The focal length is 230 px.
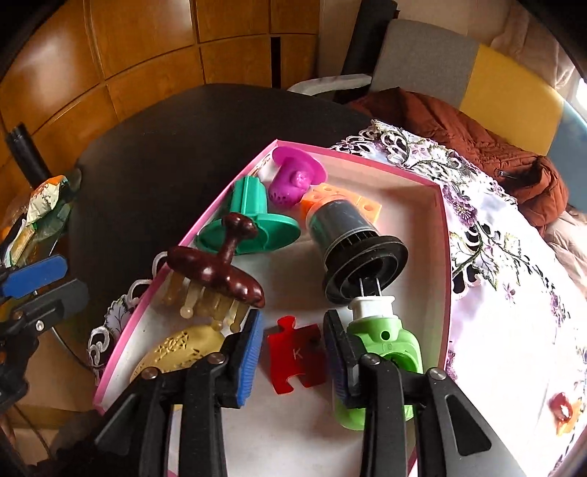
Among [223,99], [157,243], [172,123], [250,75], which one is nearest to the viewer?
[157,243]

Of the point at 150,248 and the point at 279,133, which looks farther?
the point at 279,133

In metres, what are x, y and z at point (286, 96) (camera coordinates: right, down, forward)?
(-0.012, -0.353, 0.406)

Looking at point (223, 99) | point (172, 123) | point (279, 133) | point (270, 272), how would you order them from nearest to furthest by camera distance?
point (270, 272) < point (279, 133) < point (172, 123) < point (223, 99)

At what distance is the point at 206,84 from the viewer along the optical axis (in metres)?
0.551

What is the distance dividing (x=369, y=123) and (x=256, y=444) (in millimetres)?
435

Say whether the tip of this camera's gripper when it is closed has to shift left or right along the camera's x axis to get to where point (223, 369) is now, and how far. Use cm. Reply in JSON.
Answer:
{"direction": "left", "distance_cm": 2.6}

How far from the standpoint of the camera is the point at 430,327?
12.9 cm

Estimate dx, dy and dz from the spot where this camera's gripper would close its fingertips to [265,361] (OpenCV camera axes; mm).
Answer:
(-18, 29, 1)

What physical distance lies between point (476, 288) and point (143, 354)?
0.927 feet

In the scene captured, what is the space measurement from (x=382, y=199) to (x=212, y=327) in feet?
0.628

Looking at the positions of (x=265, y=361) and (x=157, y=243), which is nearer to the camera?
(x=265, y=361)

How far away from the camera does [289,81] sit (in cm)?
92.4

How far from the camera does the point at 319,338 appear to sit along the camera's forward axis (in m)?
0.125

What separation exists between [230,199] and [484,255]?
0.873 feet

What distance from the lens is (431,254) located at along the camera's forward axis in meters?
0.166

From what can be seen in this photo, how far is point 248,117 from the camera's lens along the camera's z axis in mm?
336

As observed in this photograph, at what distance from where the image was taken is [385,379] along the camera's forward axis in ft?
0.208

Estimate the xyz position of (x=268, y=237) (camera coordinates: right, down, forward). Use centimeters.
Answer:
(-1.7, -1.4, 16.2)

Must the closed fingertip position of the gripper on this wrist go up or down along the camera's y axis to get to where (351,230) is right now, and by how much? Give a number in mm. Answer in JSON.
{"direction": "up", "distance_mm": 52}

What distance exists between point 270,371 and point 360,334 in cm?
5.4

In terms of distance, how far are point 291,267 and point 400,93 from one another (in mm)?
731

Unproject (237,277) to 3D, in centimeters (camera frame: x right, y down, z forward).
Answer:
(-2.7, 1.0, 10.8)

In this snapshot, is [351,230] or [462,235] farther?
[462,235]

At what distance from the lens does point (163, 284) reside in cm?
13.8

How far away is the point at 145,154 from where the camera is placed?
29.4 cm

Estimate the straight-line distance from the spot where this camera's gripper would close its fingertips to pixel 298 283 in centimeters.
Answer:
3.6
